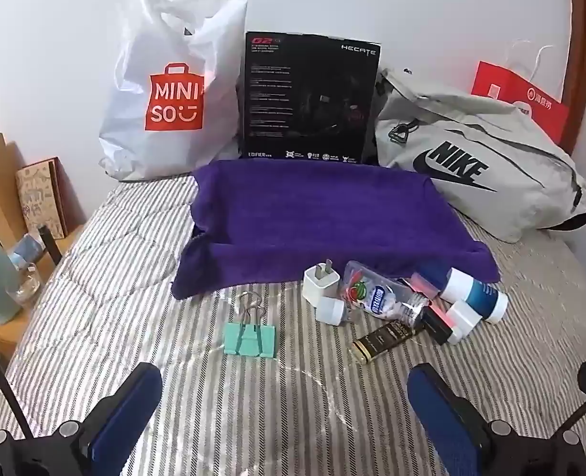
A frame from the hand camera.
Relative to the camera, the point at (293, 92) sits at a depth of 43 cm.
The camera sees the point at (213, 239) at a depth of 28 cm.
Of the point at (95, 321) and the point at (432, 76), the one with the larger depth is the point at (432, 76).
Measured from the camera, the point at (251, 252) is 27 cm away.
